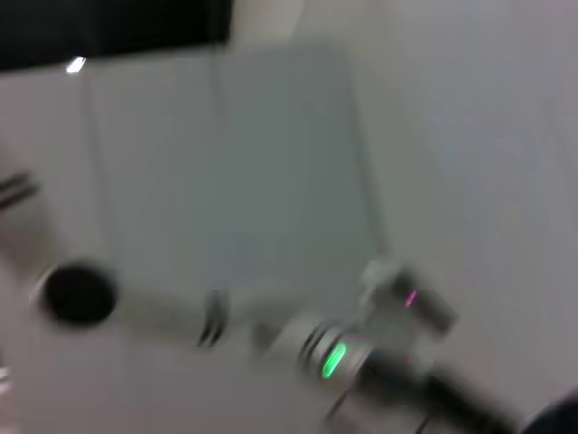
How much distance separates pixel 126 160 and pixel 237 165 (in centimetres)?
22.6

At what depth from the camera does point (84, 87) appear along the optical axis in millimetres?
1156

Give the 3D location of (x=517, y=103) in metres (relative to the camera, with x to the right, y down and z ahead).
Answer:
(0.301, -0.155, 0.745)

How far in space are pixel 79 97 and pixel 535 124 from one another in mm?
884

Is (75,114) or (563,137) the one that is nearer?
(563,137)

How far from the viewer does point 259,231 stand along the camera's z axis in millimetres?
1145

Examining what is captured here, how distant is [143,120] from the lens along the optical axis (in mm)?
1160

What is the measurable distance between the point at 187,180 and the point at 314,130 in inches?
11.78

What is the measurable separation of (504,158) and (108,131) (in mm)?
779

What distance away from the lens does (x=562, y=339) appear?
0.705 m

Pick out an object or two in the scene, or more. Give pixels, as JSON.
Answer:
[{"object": "distant green light", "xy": [333, 359]}]

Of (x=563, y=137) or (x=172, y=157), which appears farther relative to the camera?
(x=172, y=157)

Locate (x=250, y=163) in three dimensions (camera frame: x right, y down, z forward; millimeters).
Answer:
(-96, -119, 1177)

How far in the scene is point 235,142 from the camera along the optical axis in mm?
1182

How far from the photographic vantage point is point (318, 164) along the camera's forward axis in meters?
1.193

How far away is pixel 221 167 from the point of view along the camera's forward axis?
116.4cm

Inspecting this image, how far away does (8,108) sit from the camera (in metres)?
1.120

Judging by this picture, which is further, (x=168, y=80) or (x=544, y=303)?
(x=168, y=80)
